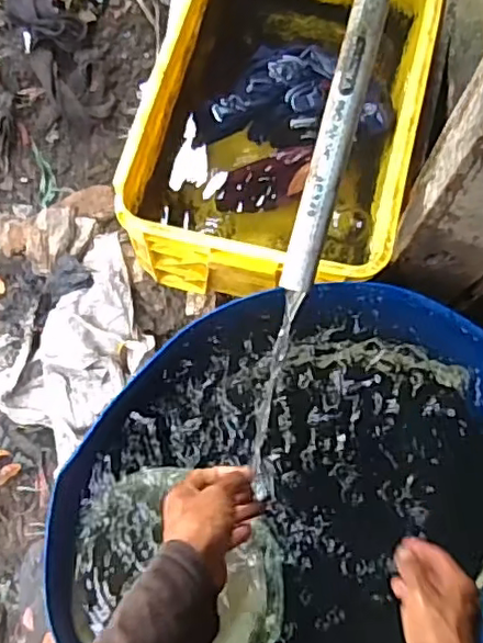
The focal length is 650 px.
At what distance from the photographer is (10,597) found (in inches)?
44.94

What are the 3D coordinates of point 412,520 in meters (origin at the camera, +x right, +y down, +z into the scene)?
(0.198, 0.230, 0.766)

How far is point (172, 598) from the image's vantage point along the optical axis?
0.486 meters

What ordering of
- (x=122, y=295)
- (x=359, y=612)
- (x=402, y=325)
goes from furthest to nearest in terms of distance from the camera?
(x=122, y=295) > (x=402, y=325) > (x=359, y=612)

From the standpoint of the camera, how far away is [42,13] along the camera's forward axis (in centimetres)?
114.5

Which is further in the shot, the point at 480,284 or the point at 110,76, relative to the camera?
the point at 110,76

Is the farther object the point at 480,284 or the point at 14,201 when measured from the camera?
the point at 14,201

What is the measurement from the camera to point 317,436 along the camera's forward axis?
804 millimetres

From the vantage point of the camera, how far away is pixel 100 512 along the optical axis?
80.4 cm

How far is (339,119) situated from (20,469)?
93.4cm

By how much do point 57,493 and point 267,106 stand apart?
0.656 meters

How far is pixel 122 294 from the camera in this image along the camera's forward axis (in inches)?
44.04

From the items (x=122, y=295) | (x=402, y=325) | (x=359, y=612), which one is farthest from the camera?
(x=122, y=295)

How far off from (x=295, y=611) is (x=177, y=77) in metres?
0.796

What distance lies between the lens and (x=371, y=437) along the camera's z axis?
0.797m

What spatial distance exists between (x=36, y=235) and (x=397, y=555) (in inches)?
32.04

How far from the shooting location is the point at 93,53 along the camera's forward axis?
118.7 cm

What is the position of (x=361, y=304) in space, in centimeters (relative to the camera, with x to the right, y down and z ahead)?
(15.4, -2.2, 83.2)

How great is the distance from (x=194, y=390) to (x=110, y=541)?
20.0cm

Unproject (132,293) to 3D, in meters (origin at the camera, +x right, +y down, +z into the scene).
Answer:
(-0.186, -0.049, 1.128)

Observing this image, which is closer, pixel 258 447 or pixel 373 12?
pixel 373 12

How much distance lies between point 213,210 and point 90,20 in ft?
1.446

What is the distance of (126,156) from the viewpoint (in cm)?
90.7
